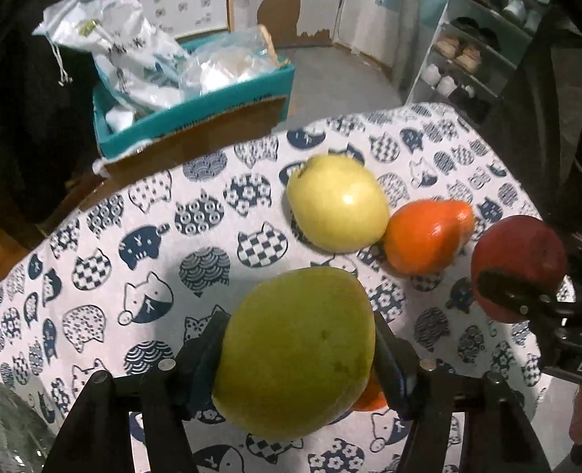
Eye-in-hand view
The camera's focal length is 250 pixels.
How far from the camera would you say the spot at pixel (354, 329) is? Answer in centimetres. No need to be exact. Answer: approximately 8 cm
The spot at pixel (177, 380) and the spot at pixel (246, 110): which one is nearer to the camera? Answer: the spot at pixel (177, 380)
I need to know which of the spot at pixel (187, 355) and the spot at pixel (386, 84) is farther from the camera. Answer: the spot at pixel (386, 84)
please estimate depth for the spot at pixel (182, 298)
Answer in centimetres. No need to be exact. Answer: approximately 17 cm
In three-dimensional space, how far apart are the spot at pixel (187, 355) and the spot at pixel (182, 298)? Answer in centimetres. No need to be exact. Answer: approximately 10 cm
